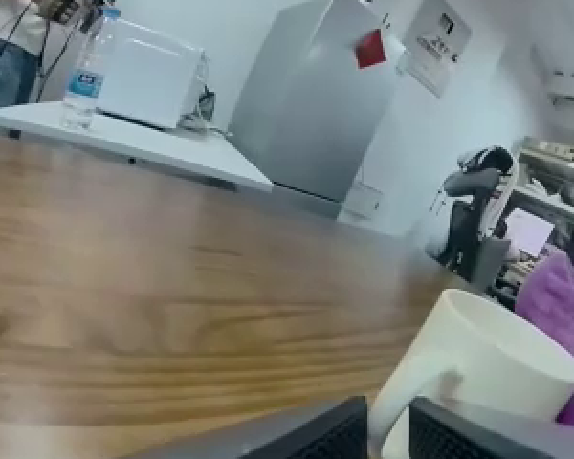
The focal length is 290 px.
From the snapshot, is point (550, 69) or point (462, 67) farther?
point (550, 69)

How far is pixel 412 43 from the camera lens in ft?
5.466

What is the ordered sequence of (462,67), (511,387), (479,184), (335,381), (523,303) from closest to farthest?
(511,387) < (523,303) < (335,381) < (479,184) < (462,67)

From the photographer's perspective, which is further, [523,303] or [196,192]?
[196,192]

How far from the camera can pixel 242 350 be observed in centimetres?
19.5

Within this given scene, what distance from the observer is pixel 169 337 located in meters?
0.187

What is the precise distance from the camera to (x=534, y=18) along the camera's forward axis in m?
1.835

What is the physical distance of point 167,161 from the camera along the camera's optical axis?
617 millimetres

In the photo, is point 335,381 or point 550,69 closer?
point 335,381

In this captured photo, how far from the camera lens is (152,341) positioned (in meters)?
0.179

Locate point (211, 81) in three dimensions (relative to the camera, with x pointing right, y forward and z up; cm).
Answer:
(-46.4, 165.1, 84.1)

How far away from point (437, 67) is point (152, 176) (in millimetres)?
2109

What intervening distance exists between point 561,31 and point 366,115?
2.623m

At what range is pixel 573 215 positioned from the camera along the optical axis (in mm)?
1921

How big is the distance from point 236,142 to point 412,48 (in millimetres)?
1325

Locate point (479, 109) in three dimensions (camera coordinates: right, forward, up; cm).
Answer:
(160.0, 207.0, 111.6)

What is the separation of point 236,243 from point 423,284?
32.9cm

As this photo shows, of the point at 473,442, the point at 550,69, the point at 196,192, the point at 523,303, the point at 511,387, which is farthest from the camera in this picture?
the point at 550,69

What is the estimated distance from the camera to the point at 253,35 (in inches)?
63.01

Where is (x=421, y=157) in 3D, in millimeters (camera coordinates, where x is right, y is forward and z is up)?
(1025, 2075, 592)

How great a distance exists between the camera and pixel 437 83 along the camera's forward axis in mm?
1837

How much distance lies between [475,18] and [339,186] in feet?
6.059

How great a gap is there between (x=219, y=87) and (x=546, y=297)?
185.5 centimetres
